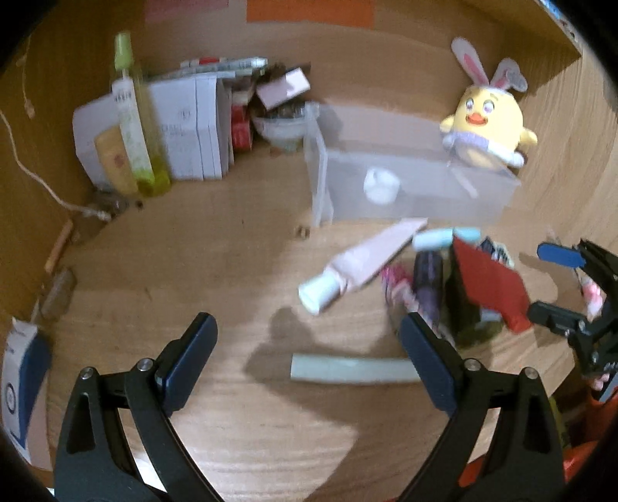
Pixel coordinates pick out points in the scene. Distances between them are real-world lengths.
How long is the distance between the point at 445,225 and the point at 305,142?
0.676ft

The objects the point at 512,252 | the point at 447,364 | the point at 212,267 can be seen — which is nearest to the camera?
the point at 447,364

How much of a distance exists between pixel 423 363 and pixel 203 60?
0.449m

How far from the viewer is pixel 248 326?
15.9cm

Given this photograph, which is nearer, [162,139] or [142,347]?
[142,347]

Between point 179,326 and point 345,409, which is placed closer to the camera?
point 345,409

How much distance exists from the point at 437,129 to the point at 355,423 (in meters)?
0.394

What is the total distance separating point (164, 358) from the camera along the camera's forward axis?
0.224 feet

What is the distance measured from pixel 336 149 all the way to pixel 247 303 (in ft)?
0.855

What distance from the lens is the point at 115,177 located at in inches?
8.60

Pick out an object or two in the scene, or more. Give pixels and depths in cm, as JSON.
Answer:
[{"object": "pink tube", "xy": [363, 262], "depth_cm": 18.4}, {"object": "whole pale green stick", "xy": [348, 369], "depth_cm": 12.8}]

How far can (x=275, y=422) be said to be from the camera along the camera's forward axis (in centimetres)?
11.5

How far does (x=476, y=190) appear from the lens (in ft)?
0.685

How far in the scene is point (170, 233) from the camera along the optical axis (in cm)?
21.4

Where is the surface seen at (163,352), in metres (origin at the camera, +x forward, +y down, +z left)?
(0.072, 0.039, 0.055)

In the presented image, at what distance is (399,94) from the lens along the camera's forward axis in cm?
36.2

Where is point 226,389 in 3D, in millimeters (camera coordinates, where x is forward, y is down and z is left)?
(127, 89, 53)

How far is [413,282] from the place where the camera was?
0.168 m
